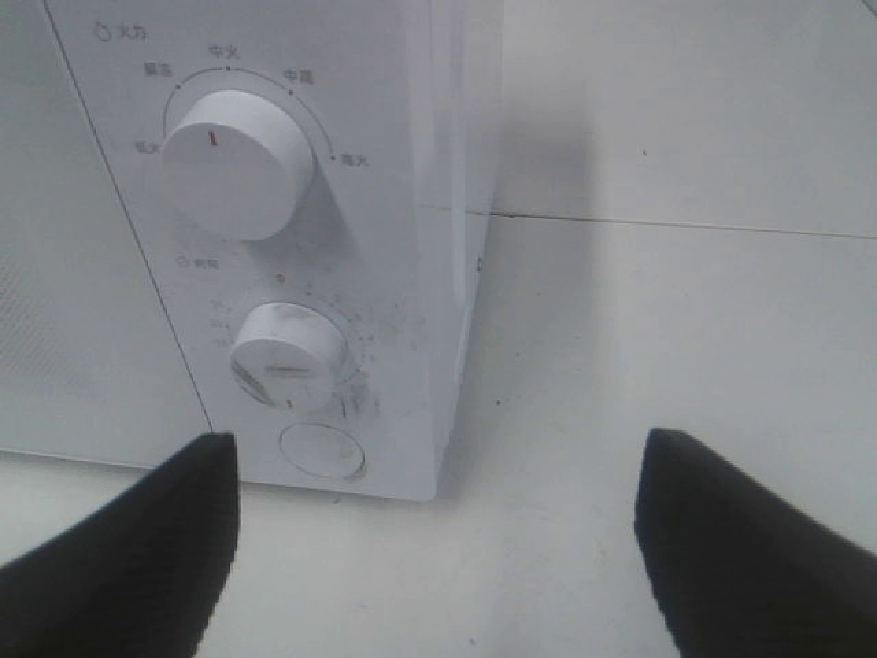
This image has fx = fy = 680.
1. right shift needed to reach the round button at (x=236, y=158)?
no
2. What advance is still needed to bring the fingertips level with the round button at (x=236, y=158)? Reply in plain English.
Only counting the approach direction, the round button at (x=236, y=158) is forward of the fingertip plane by 7.6 centimeters.
